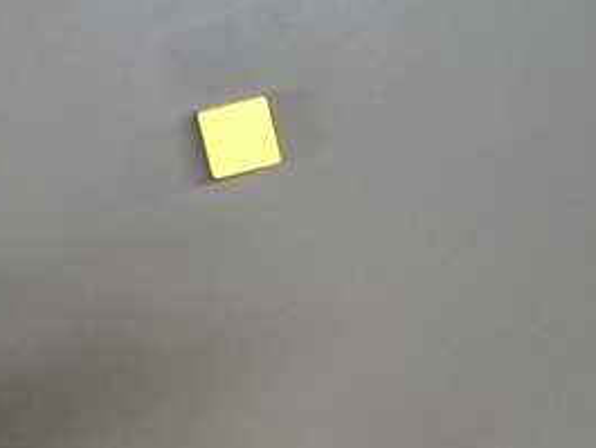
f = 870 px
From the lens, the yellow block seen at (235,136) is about sixty-three centimetres away.
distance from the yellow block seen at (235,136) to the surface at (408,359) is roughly twenty-three centimetres
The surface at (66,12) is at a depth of sixty-three centimetres.
